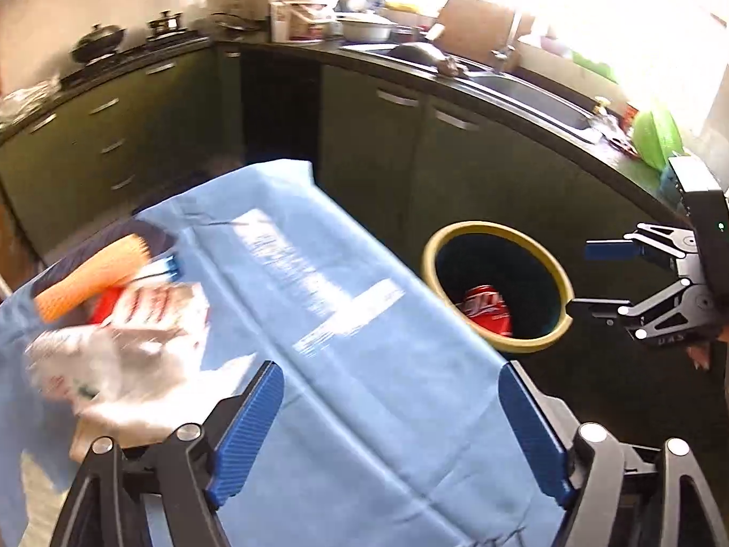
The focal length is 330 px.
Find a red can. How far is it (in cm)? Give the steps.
Position in the image: (484, 305)
Endpoints: (467, 290), (511, 330)
Span in pixels = sqrt((511 - 467)^2 + (330 - 290)^2) = 59 px
Physical span ≈ 9.3 cm
Depth = focal length * physical span / span in pixels = 330 * 9.3 / 59 = 52.0 cm
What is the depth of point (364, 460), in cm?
21.9
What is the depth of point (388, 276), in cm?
34.3
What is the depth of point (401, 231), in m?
1.043
